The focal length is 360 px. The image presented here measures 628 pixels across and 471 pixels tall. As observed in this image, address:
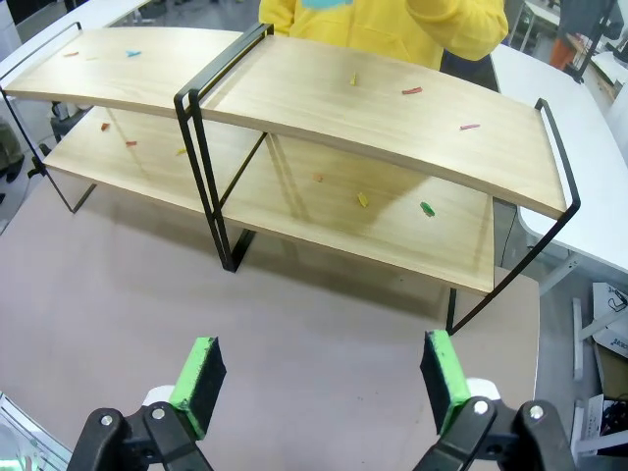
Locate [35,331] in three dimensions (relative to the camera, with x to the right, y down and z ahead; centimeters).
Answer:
(-53.4, 16.9, 50.4)

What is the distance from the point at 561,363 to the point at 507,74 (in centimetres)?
139.0

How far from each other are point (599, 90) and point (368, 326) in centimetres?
202.9

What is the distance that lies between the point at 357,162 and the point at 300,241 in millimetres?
160

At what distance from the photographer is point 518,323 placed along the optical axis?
0.597 m

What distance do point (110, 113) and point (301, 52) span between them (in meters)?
0.409

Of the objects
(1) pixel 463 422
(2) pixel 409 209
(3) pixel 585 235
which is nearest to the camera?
(1) pixel 463 422

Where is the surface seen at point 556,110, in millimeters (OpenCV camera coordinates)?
(894, -493, 1065)

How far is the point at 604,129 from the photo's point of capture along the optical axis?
3.492 feet

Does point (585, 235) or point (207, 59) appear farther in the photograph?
point (585, 235)

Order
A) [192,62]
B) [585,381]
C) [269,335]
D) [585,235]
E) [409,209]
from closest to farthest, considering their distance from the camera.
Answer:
[192,62] → [409,209] → [269,335] → [585,235] → [585,381]

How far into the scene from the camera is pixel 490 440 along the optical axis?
78 millimetres

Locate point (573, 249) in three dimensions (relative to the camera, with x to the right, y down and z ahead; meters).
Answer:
(0.630, 0.021, 0.725)

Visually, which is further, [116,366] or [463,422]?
[116,366]

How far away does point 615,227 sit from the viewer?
0.771 metres

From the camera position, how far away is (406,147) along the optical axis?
0.315 m

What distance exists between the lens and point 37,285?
1.806ft

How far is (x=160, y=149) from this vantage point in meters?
0.511

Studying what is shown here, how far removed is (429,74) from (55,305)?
0.730 m

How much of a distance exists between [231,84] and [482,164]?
0.888 ft

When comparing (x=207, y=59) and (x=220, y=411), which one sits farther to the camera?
(x=220, y=411)

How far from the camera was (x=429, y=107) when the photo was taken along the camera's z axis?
14.04 inches

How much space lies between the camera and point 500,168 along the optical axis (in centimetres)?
31.2
